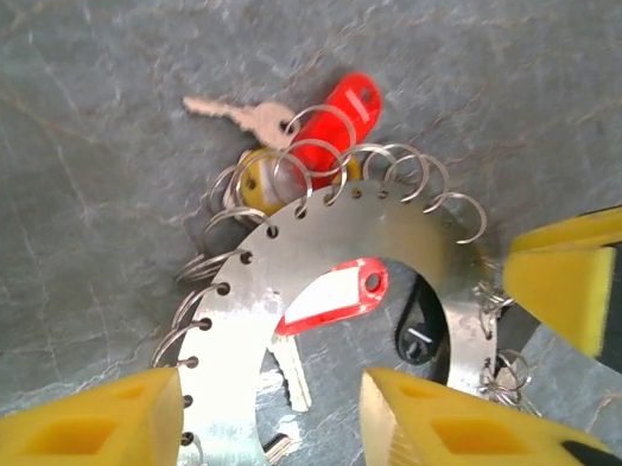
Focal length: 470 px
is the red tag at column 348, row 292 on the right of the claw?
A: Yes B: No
A: Yes
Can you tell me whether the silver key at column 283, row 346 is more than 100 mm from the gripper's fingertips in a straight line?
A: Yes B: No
B: No
